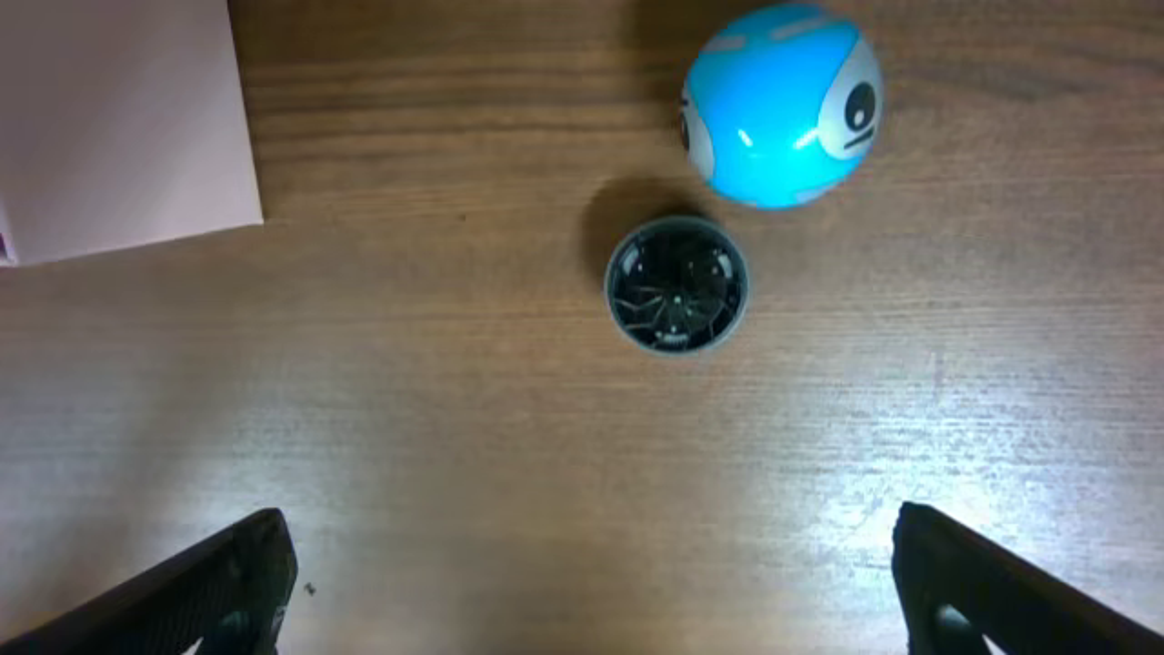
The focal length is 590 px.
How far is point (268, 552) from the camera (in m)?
0.090
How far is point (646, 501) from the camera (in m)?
0.269
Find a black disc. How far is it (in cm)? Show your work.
Pixel: (677, 273)
Edges: (606, 285), (746, 285)
Apparent size = 746 - 606 = 140 px
Actual size ≈ 5.1 cm
Depth = focal length * actual size / apparent size = 590 * 5.1 / 140 = 21.5 cm
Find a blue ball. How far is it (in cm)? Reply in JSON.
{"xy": [786, 88], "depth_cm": 16.3}
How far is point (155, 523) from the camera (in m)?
0.306
